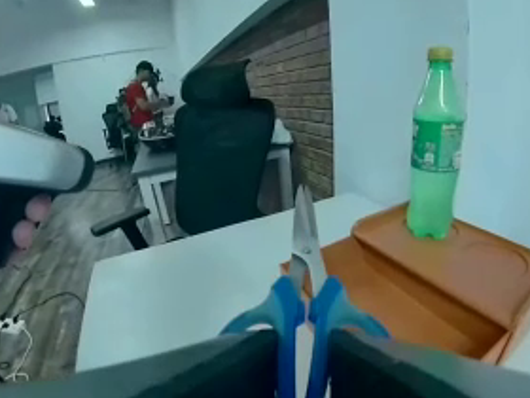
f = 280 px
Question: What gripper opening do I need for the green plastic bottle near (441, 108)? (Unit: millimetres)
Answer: Approximately 56 millimetres.

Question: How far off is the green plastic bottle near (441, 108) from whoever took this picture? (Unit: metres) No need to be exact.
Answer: Somewhere near 0.30 metres.

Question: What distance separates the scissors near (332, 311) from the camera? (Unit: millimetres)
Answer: Estimated at 116 millimetres.

